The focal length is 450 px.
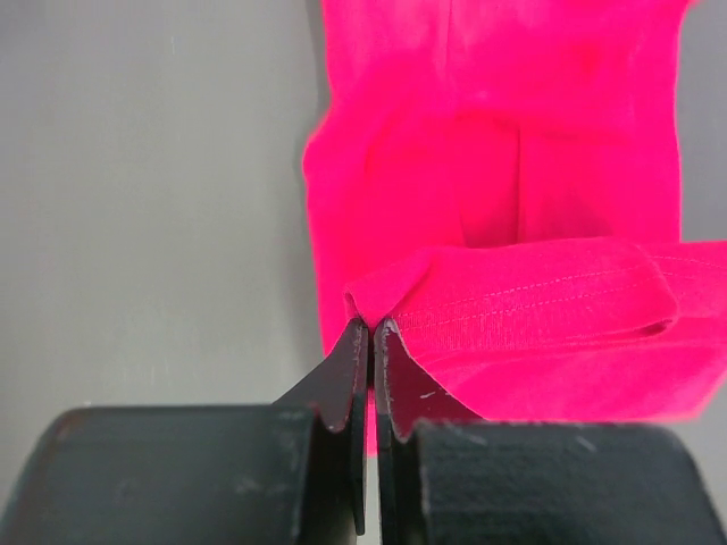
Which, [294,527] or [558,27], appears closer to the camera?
[294,527]

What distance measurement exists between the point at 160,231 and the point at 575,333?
0.231m

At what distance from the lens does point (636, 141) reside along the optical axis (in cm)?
27.8

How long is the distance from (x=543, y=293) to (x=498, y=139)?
0.444 feet

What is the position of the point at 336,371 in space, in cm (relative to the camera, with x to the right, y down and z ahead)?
(-0.7, 2.2, 9.7)

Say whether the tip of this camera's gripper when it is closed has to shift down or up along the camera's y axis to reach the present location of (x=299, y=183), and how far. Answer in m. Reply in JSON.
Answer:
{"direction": "up", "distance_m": 0.074}

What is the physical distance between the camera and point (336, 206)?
26.4cm

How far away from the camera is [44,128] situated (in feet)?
0.857

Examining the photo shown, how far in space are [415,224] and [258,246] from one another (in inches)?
3.78

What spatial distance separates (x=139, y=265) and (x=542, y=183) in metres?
0.251

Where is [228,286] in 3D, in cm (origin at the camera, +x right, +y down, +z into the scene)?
(-8.5, 0.8, 26.8)

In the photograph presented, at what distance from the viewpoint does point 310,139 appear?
26.6cm

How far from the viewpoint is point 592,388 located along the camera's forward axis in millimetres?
242

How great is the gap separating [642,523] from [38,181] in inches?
12.76

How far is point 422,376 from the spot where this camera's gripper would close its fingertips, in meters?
0.056

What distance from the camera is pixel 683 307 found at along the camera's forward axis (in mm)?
184

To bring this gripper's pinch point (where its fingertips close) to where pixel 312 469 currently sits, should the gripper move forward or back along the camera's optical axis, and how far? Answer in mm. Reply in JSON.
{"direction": "back", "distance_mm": 110}

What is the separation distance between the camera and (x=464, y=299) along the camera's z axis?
16.3 cm

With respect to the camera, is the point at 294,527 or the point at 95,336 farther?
the point at 95,336

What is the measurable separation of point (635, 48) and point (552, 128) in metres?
0.075

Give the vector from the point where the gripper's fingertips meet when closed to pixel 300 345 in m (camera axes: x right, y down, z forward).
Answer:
(-0.043, 0.025, 0.122)

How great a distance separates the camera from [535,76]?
0.880 feet

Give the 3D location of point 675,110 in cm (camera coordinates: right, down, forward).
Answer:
(20.1, -10.7, 28.8)

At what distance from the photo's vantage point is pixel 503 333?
0.165 metres

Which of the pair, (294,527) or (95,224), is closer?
(294,527)
